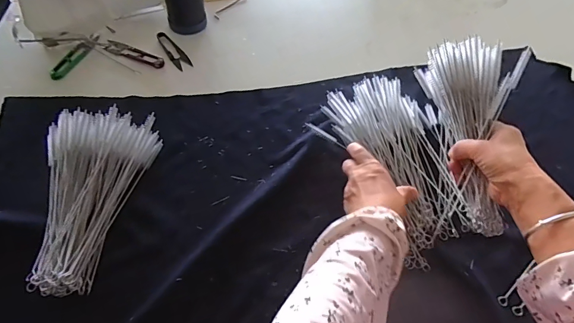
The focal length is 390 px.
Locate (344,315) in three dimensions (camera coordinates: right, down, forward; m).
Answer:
(0.043, 0.114, 0.285)

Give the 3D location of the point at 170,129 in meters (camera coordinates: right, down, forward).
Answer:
(-0.169, -0.047, 0.560)

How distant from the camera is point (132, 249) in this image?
1.498 feet

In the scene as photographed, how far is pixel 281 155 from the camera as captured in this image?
552mm

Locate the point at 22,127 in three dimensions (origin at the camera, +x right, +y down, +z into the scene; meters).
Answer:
(-0.379, -0.049, 0.550)

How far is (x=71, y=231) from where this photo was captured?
444 mm

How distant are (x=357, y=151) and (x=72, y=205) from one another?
1.161 feet

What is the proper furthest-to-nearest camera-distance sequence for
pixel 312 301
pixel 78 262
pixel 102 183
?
1. pixel 102 183
2. pixel 78 262
3. pixel 312 301

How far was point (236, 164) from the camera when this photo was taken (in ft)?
1.766

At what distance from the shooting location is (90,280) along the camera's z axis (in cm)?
42.5

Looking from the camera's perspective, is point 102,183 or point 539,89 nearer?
point 102,183

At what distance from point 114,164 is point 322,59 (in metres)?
0.388

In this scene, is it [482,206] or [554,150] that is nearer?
[482,206]

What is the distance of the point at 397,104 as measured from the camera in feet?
1.911

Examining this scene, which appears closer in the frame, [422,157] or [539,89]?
[422,157]

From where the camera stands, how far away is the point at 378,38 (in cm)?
72.0

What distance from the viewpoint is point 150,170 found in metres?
0.519

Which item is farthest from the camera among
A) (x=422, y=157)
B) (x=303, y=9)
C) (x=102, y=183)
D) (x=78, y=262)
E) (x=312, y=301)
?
(x=303, y=9)

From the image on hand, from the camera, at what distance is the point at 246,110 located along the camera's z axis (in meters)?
0.597

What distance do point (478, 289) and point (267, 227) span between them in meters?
0.261

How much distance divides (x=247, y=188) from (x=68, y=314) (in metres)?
0.244

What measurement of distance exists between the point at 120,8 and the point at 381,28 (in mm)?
474

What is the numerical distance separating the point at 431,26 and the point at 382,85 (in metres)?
0.260
